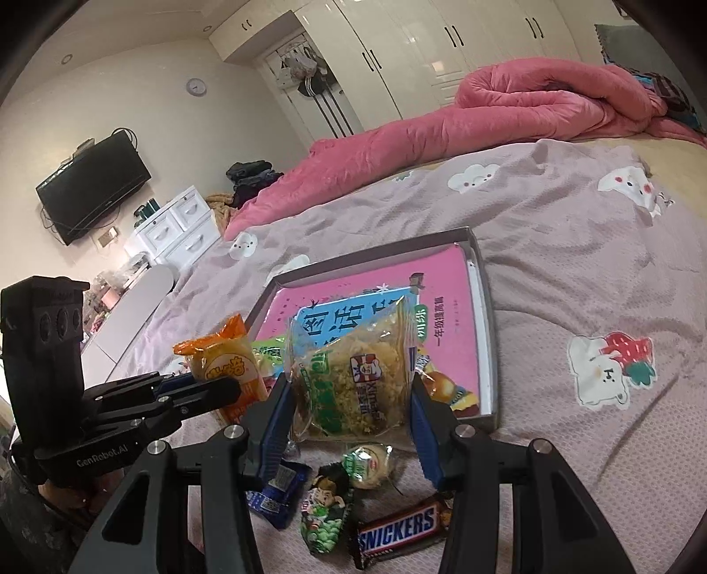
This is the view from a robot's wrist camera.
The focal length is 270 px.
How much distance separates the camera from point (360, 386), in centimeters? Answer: 9 cm
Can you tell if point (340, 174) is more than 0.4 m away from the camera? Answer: yes
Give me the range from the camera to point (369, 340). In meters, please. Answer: 0.10 m
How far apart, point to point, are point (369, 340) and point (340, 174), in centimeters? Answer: 69 cm
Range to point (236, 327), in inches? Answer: 6 in
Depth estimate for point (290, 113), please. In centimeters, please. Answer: 270 cm
